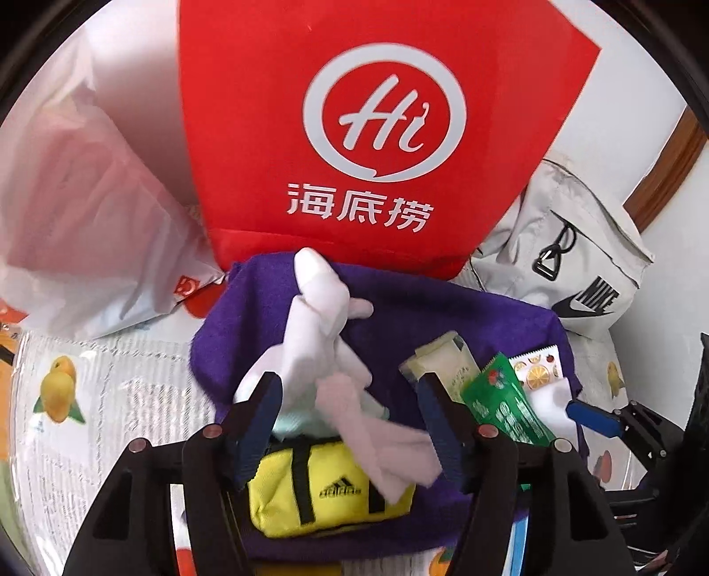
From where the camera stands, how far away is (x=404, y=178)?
14.8 centimetres

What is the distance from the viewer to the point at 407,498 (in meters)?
0.148

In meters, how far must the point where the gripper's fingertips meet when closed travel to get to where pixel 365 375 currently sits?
0.065

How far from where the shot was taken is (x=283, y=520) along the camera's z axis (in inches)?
4.84

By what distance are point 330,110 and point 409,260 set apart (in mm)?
137

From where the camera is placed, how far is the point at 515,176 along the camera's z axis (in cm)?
14.2

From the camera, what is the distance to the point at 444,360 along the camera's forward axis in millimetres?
196

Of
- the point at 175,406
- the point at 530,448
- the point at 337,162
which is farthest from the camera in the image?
the point at 175,406

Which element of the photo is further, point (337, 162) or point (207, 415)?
point (207, 415)

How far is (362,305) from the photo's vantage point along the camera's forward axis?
0.204 metres

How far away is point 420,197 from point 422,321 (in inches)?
4.54

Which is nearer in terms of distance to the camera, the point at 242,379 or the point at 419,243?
the point at 242,379

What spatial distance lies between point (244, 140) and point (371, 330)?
0.168 meters

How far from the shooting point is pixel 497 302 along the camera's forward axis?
239 mm

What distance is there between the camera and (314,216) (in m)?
0.176

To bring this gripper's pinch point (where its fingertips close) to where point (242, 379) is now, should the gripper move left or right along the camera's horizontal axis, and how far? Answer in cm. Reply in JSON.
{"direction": "left", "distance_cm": 6.4}

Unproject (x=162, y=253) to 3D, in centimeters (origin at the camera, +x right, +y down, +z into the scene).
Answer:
(-14.1, -4.1, 16.6)

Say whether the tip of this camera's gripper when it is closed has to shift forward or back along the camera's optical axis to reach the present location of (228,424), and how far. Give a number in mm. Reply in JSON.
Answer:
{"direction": "back", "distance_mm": 54}

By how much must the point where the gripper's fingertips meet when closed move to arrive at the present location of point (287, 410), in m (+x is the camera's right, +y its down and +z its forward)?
(-0.035, 0.023, 0.011)

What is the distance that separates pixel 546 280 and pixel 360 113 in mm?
244

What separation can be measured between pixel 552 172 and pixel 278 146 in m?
0.247

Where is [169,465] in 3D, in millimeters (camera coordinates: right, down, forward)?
(-56, 49, 60)

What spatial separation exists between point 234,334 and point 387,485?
130mm

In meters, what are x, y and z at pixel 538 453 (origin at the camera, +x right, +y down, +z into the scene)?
(0.061, 0.047, 0.063)

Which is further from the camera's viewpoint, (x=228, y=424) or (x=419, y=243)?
(x=419, y=243)

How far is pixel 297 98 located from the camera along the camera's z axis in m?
0.102

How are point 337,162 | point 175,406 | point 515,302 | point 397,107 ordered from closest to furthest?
point 397,107
point 337,162
point 175,406
point 515,302
